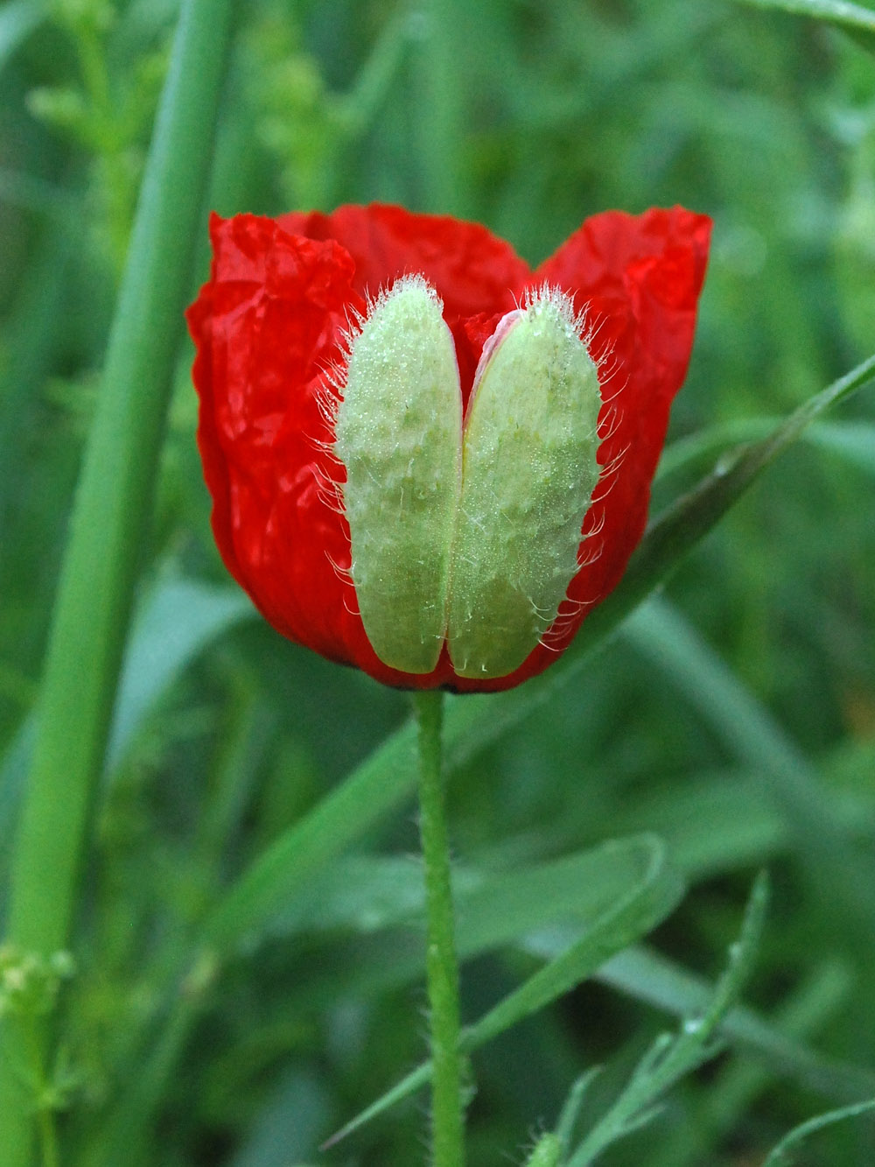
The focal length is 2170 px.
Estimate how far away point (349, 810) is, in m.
0.14
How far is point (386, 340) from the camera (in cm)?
10.2
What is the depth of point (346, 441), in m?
0.10
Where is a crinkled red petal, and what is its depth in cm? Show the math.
Location: (633, 376)
Opposite edges: (542, 670), (650, 211)
Size in the image = sqrt((650 - 542)**2 + (670 - 211)**2) = 472 px
Actual size ~ 2.5 cm
Distance = focal length * actual size / size in the image = 2170 * 2.5 / 472 = 11.5 cm
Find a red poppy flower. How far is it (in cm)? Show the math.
Location: (307, 347)
Opposite edges: (206, 463), (696, 298)
Size in the image = sqrt((696 - 206)**2 + (463 - 298)**2) = 517 px
Actual size ~ 2.6 cm
Distance = focal length * actual size / size in the image = 2170 * 2.6 / 517 = 10.9 cm
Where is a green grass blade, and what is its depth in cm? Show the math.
Location: (560, 969)
Opposite edges: (325, 1144), (675, 875)
Size in the image = sqrt((675 - 325)**2 + (1144 - 875)**2) = 441 px
Actual size ~ 2.4 cm
Distance = focal length * actual size / size in the image = 2170 * 2.4 / 441 = 11.8 cm
